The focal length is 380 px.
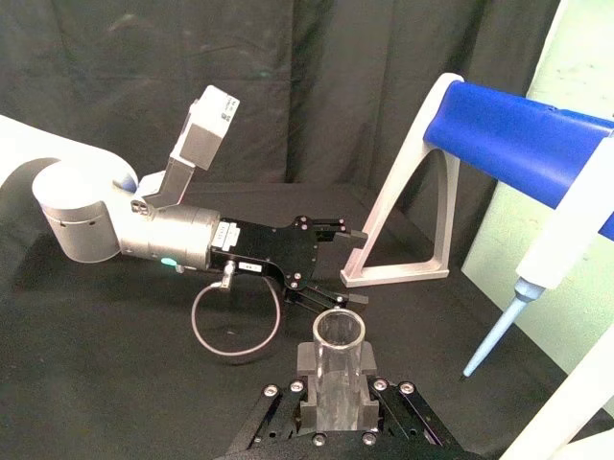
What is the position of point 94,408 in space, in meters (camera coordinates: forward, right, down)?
(0.321, -0.182, 0.153)

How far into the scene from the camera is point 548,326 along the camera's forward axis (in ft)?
2.54

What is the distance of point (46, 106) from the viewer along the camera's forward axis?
0.67 meters

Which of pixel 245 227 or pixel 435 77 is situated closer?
pixel 245 227

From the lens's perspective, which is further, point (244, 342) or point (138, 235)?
point (244, 342)

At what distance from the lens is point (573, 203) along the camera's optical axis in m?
0.24

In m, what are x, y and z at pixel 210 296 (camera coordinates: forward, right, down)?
(0.460, -0.116, 0.080)

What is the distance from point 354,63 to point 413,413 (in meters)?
0.71

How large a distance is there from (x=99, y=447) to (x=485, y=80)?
84.5 cm

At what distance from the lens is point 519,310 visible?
0.28 metres

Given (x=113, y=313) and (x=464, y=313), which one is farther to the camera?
(x=464, y=313)

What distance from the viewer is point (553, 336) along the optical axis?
768 mm

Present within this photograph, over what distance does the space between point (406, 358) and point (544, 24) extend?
693mm

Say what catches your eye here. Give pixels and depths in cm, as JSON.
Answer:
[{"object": "test tube", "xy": [339, 336], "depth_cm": 14.3}]

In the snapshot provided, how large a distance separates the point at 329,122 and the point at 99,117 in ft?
1.44

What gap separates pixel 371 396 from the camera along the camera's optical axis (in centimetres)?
13.6

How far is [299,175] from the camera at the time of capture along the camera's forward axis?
0.83 meters

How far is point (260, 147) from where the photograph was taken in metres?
0.77
